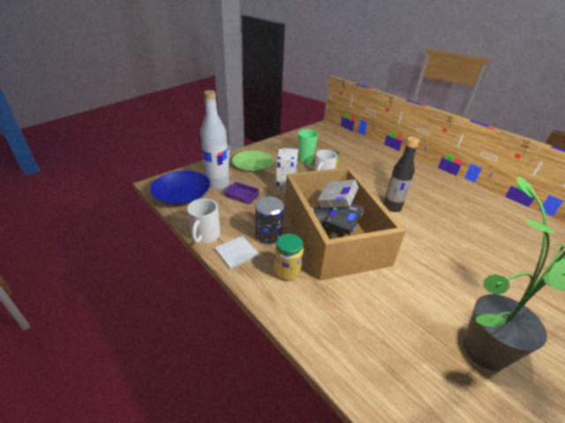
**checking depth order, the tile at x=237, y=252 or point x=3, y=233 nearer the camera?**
the tile at x=237, y=252

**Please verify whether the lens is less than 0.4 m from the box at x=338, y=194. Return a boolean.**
false

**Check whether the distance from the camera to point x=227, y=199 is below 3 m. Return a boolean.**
true

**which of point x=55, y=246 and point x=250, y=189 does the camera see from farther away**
point x=55, y=246

